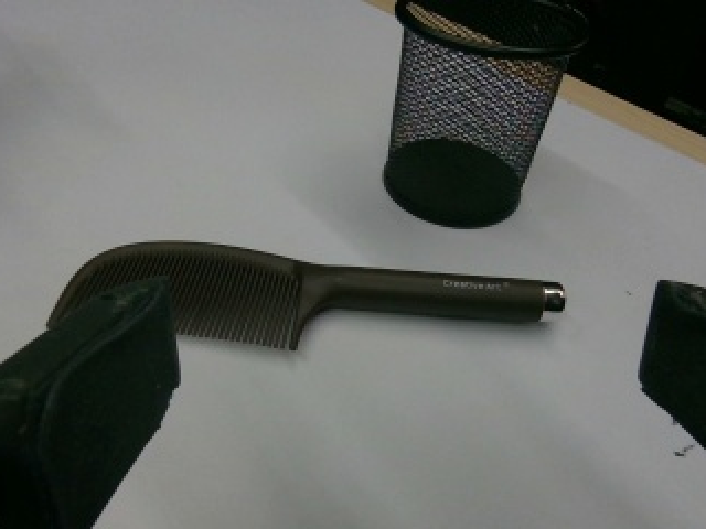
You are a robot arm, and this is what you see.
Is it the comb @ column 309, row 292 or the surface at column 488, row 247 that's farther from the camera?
the surface at column 488, row 247
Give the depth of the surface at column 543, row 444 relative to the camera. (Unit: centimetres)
17.9 centimetres
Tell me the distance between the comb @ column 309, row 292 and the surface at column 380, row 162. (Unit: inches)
5.1 inches
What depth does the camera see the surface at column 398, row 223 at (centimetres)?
26.4 centimetres
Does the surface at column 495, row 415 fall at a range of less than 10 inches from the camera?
yes
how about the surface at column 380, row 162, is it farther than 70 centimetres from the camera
no
